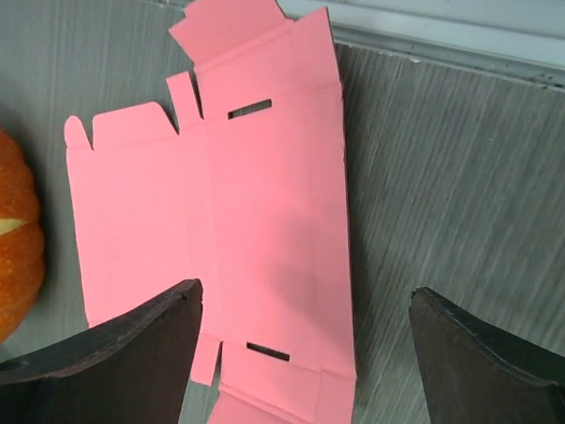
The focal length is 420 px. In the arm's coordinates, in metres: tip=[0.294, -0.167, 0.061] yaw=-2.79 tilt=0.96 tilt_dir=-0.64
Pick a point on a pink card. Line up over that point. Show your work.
Pink card: pixel (232, 202)
Where the gripper would land: (371, 276)
Offset right in the image ~ -0.087 m
Offset up in the image ~ 0.031 m
Image right, in the arm's axes = (cos(yaw), sin(yaw)) = (cos(-2.79), sin(-2.79)) = (-0.939, -0.344)
Image up, in the arm's axes = (-sin(yaw), cos(yaw)) = (0.344, -0.939)
Move = offset right * image right + offset up * image up = -0.087 * (-0.939, -0.344) + 0.031 * (0.344, -0.939) = (0.092, 0.001) m
Goal = tip + move = (0.294, -0.167) + (0.092, 0.001) = (0.386, -0.166) m
Length of the move = sqrt(0.092**2 + 0.001**2) = 0.092 m
Already lined up (within 0.02 m)? 0.092 >= 0.02, so no
